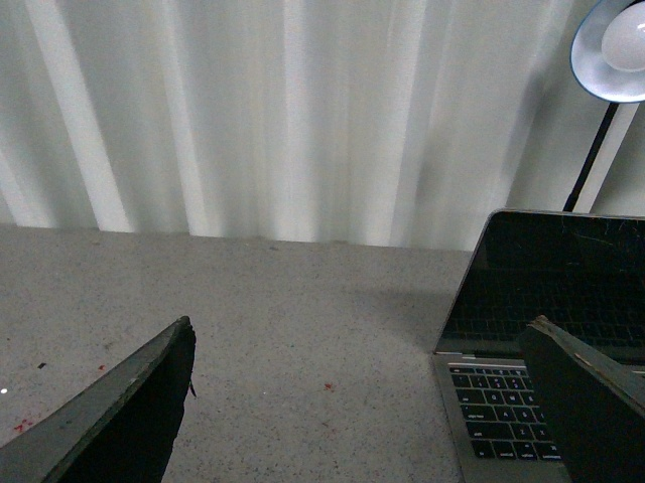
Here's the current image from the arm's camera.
Question: How far off is the spot at pixel 35,130 from whoever took this picture? (Unit: inches) Number only.
Answer: 23.8

Question: Give the depth of the spot at pixel 252,129 relative to the camera. (Unit: inches) Number only.
Answer: 23.1

Question: depth from camera for the spot at pixel 120,81
(Unit: inches) Number only.
Answer: 22.1

Question: Tell me whether the spot at pixel 294,346 is closer to the camera than the spot at pixel 52,267. True or false?
Answer: True.

Question: Which one is less deep in the scene, the spot at pixel 382,65 or the spot at pixel 114,466?
Answer: spot at pixel 114,466

Question: Distance between the spot at pixel 252,129 and the spot at pixel 382,65 please
(Unit: inches) Number only.
Answer: 7.9

Question: how far away is the spot at pixel 35,130 from the spot at pixel 294,346
(Unit: inches) Number only.
Answer: 20.4

